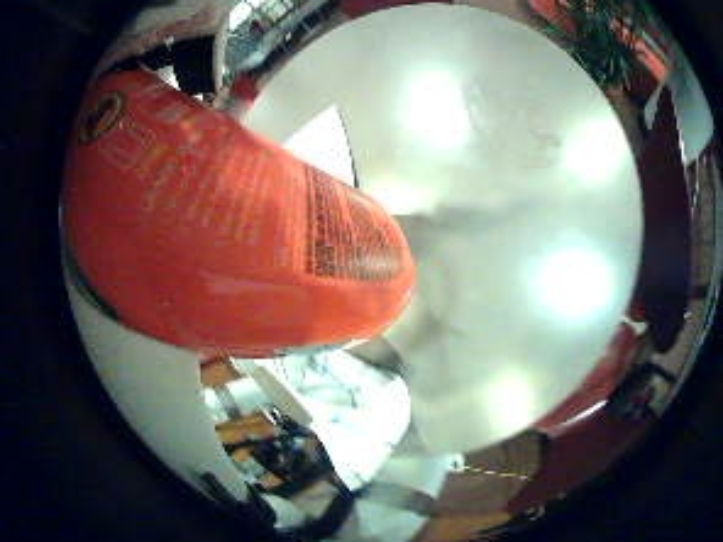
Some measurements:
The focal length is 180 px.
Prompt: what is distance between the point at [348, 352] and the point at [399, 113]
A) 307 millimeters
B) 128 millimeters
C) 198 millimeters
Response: A

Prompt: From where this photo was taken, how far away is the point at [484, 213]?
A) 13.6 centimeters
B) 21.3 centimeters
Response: A

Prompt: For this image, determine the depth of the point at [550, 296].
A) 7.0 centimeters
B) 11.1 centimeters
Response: B

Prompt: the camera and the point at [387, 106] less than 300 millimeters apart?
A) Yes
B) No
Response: A

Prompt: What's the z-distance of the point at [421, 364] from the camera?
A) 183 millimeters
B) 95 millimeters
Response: A

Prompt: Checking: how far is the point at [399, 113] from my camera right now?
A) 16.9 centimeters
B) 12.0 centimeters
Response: A

